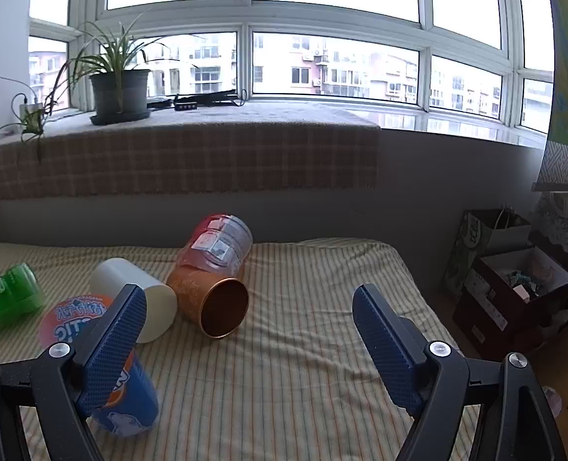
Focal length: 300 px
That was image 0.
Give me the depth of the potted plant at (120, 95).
Approx. 21.0 inches.
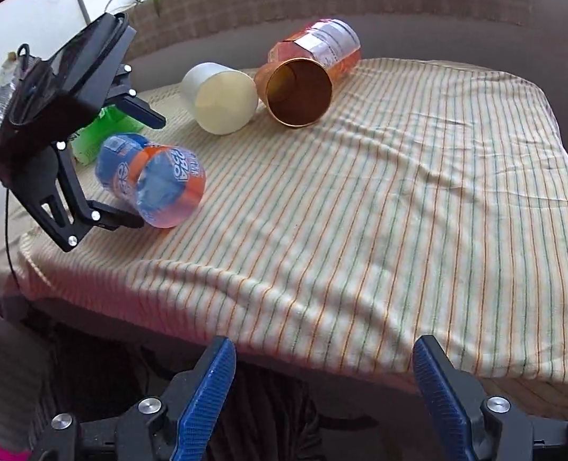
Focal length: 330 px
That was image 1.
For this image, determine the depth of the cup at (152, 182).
Approx. 9.2 inches.
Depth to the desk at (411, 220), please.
Approx. 8.2 inches.
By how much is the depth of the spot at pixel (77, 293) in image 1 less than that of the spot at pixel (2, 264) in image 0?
3.5 inches.
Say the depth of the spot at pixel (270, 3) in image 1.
Approx. 19.3 inches.
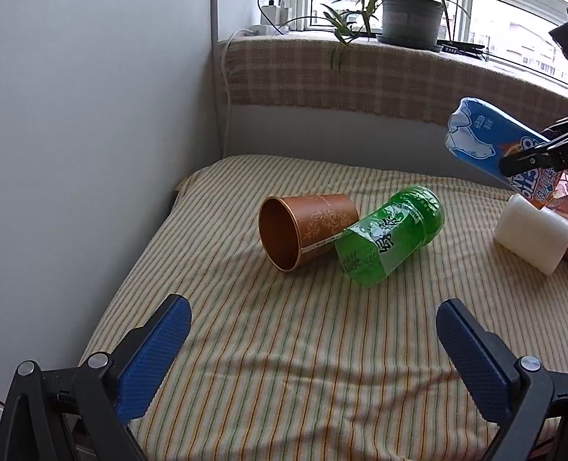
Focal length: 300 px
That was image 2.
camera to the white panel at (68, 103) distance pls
Approx. 9.2 inches.
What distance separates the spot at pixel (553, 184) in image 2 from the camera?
Approx. 6.9 inches.
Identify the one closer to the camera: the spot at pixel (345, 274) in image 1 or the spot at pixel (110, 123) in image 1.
The spot at pixel (345, 274) in image 1.
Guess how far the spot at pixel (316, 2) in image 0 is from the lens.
Approx. 41.6 inches.
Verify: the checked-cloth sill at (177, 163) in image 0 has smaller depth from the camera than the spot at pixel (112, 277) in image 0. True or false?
False.
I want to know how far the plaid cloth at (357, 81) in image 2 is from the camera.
Approx. 18.4 inches.
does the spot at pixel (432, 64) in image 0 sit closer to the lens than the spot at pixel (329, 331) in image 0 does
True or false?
False.
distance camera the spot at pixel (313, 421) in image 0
Approx. 9.3 inches.
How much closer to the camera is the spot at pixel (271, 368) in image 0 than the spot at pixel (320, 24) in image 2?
27.9 inches.
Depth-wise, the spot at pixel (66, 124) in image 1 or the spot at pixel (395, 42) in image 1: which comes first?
The spot at pixel (66, 124) in image 1.
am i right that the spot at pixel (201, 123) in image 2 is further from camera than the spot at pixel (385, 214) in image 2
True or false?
True.
